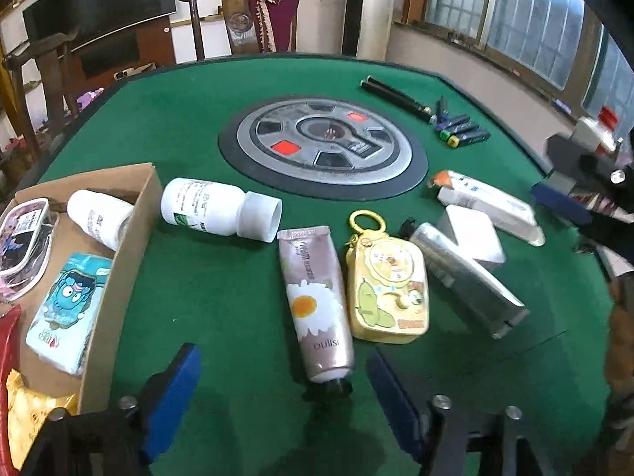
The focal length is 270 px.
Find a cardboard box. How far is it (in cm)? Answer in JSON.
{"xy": [135, 184], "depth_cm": 18.2}
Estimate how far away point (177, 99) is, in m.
0.34
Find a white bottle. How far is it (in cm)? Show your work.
Position in the image: (201, 205)
Endpoints: (215, 233), (226, 184)
Size in the image = √((226 - 215)² + (233 - 184)²) = 50 px
Physical size ≈ 3.2 cm
Distance = focal length · physical size / size in the image = 270 · 3.2 / 50 = 17.3 cm
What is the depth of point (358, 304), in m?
0.14
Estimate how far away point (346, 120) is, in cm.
28.1
